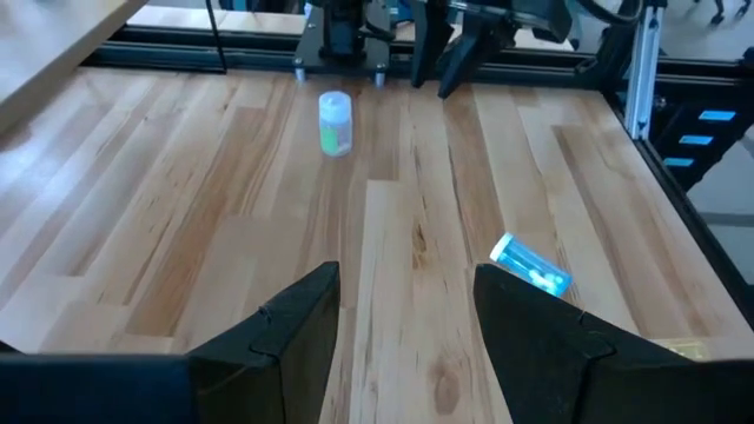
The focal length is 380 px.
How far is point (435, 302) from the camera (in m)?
0.301
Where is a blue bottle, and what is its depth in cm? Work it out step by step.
Position in the image: (530, 266)
Edge pixels: (497, 244), (564, 291)
Apparent size = sqrt((564 - 497)**2 + (291 - 244)**2) = 82 px
Real size ~ 6.3 cm
Distance = focal length * real size / apparent size = 380 * 6.3 / 82 = 29.2 cm
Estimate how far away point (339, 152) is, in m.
0.404
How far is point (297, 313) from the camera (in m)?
0.072
